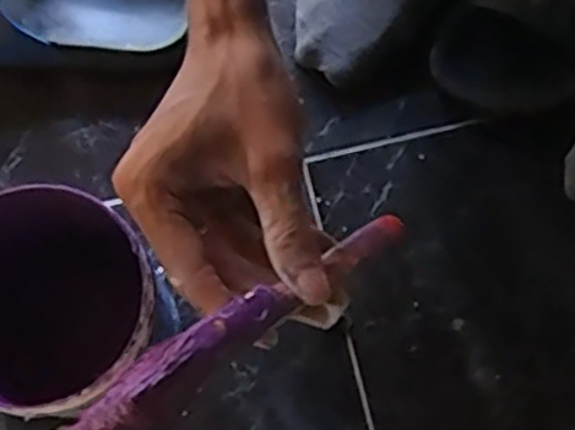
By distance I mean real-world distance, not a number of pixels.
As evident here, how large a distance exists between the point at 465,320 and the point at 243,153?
0.24 meters

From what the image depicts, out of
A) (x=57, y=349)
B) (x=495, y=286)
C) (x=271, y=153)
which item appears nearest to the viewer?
(x=271, y=153)

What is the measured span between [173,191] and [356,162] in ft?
0.78

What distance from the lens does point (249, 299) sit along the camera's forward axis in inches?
10.91

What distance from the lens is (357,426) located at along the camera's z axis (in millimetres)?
495

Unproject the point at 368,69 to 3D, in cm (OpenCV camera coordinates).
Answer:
(5.5, -9.9, 54.7)

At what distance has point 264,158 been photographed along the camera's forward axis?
32.1cm

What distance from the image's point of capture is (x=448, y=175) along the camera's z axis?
1.769ft

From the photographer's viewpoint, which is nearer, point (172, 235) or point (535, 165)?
point (172, 235)

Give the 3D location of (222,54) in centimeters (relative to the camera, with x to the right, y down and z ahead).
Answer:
(-2.8, -6.8, 34.2)

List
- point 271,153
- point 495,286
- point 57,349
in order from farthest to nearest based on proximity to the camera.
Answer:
point 495,286, point 57,349, point 271,153

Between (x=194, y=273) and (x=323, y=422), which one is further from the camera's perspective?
(x=323, y=422)

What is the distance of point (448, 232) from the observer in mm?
529

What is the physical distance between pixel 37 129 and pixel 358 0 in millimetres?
234

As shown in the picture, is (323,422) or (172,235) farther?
(323,422)

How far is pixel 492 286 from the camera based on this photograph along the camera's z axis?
0.52 metres

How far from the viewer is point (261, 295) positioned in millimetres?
279

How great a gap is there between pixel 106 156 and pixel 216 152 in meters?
0.23

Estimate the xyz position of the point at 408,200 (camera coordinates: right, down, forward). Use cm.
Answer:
(8.0, -1.0, 53.4)

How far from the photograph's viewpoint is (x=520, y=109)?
0.54 m

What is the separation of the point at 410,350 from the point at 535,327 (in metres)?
0.08

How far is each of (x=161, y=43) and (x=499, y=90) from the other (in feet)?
0.75

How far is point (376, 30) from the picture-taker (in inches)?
21.31
